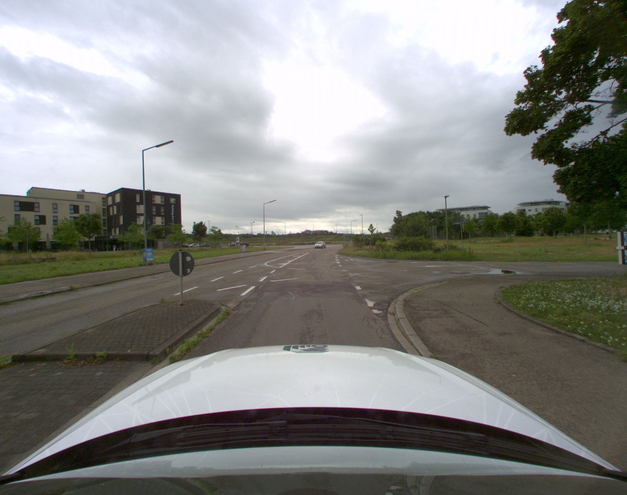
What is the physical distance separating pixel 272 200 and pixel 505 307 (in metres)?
45.0

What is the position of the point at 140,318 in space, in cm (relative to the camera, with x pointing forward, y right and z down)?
(530, -343, 139)

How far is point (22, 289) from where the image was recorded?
9630 millimetres

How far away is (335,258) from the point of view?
2568cm

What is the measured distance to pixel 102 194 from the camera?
75113 mm

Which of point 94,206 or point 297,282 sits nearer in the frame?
point 297,282

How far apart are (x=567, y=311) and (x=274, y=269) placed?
41.5 feet

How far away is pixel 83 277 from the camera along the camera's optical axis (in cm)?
1275

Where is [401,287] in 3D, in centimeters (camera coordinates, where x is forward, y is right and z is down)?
(945, 296, 134)

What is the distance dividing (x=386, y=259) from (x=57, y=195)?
280ft

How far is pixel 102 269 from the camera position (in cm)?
1582

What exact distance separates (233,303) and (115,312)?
2.74m

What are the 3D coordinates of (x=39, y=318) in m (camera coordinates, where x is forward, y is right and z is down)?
(5.87, -6.12, 1.56)

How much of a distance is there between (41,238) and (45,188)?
12.9 metres

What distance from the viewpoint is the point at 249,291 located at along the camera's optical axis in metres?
8.90

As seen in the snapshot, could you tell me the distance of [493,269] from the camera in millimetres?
14481

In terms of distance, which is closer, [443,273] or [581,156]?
[581,156]

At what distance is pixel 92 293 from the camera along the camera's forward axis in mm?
9113

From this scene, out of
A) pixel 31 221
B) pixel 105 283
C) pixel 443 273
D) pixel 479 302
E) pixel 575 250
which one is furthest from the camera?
pixel 31 221

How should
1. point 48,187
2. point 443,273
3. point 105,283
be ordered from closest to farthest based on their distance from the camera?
point 105,283, point 443,273, point 48,187

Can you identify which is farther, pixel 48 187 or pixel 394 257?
pixel 48 187

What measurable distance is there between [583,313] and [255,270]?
44.3ft

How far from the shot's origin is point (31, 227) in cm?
6148
